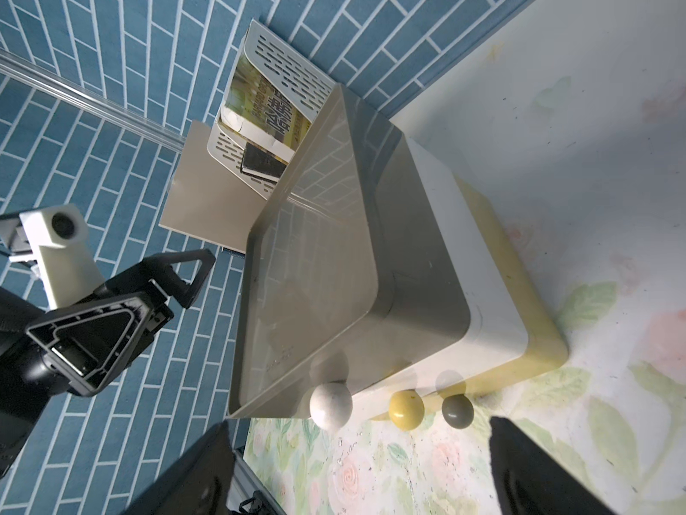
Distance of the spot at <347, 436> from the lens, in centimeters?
43.6 cm
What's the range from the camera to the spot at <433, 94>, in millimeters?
505 mm
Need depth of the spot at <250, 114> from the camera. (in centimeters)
43.6 cm
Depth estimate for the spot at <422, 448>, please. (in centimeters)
32.7 cm
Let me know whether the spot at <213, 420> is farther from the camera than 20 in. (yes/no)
yes
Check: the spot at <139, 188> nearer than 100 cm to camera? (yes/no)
yes
